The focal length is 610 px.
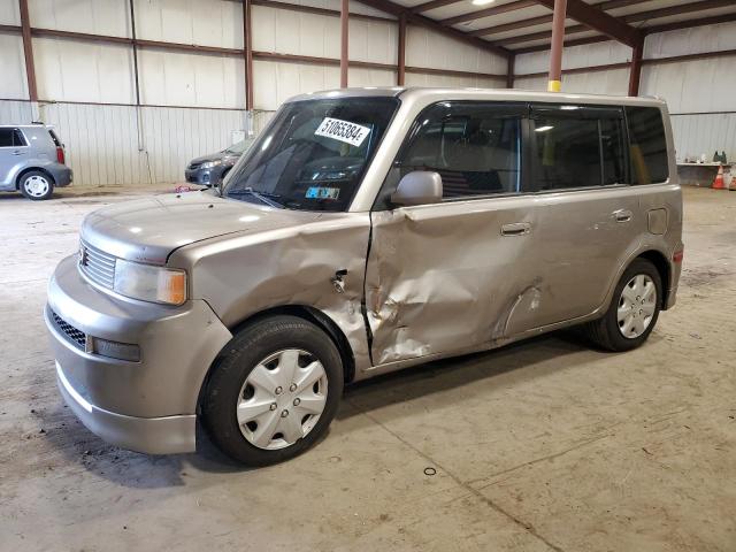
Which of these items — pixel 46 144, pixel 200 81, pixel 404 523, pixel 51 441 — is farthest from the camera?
pixel 200 81

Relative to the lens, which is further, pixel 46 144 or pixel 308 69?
pixel 308 69

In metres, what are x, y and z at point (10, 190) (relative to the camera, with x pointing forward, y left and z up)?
(13.00, 7.57, 1.82)

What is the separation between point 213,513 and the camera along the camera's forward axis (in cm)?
249

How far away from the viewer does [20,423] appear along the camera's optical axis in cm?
323

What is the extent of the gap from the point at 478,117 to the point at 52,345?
244 cm

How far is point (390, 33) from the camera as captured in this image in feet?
69.1

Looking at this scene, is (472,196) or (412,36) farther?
(412,36)

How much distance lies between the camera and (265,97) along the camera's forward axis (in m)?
19.3

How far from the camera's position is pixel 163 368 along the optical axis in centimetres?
243

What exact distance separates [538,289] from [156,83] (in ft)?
54.0

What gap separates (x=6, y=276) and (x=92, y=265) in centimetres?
427

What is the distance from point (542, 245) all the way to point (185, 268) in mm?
2093

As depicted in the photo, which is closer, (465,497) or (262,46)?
(465,497)

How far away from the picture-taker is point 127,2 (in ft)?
54.4

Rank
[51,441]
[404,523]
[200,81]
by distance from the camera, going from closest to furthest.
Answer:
1. [404,523]
2. [51,441]
3. [200,81]

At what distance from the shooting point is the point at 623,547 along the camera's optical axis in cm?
231

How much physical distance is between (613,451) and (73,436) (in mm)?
2706

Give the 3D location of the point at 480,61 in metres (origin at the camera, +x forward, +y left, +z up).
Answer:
(23.52, -4.30, 8.23)

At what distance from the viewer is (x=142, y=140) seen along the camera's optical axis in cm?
1756

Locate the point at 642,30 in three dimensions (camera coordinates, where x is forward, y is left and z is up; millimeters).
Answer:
(19781, -8853, 7925)

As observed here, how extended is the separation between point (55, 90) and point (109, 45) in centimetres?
189

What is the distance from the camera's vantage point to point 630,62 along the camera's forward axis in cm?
2048
